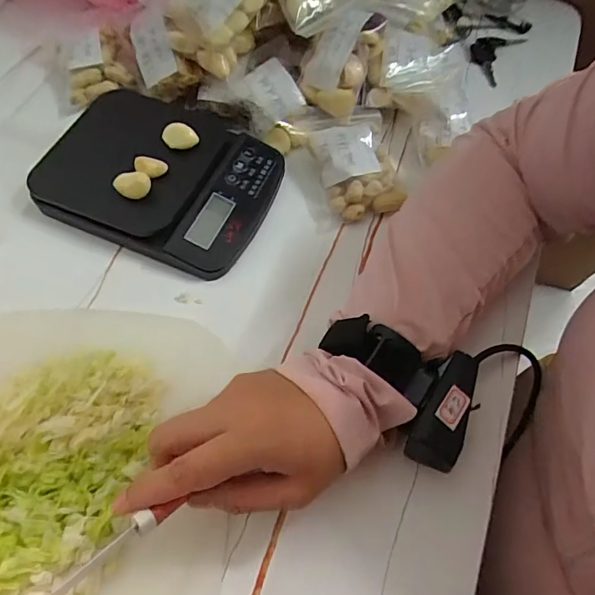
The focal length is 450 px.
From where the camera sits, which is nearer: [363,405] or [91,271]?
[363,405]

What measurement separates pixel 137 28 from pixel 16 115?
143mm

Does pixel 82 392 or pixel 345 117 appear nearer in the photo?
pixel 82 392

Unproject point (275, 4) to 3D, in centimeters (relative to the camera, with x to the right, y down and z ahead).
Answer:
(-1.9, -25.3, 39.1)

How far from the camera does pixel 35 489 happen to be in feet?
0.845

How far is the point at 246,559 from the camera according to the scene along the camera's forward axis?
0.269 m

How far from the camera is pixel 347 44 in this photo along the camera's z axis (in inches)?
15.02

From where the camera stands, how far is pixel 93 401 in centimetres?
28.0

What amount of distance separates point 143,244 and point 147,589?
22.7 centimetres

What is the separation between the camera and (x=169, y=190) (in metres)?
0.356

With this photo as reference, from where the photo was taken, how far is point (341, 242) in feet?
1.215

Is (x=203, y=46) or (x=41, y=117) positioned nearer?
(x=203, y=46)

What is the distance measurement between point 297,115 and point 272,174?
0.061 m

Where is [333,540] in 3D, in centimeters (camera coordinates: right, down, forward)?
(2.2, 14.8, 27.5)

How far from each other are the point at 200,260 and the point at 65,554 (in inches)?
7.89

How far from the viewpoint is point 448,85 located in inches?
15.85

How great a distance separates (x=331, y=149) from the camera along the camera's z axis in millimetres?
374

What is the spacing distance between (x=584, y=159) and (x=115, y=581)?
0.374 meters

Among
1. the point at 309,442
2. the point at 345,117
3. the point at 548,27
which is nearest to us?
the point at 309,442

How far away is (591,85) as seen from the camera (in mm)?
269

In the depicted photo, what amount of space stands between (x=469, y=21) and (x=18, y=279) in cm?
51.7

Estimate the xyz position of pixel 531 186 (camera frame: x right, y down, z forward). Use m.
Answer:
(0.155, -0.074, 0.300)

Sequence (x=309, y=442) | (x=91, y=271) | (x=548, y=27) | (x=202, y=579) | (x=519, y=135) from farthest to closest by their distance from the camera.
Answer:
(x=548, y=27), (x=91, y=271), (x=519, y=135), (x=202, y=579), (x=309, y=442)
